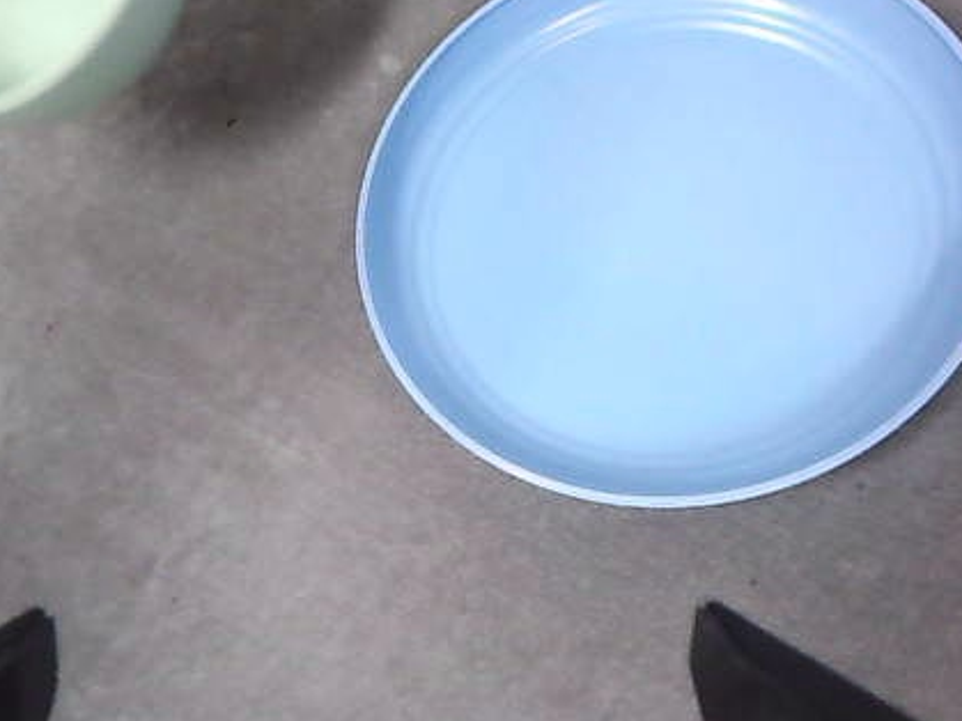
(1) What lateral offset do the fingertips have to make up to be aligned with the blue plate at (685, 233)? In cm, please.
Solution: Just about 10.4 cm right.
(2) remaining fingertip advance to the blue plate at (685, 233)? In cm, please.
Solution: Still 23.9 cm.
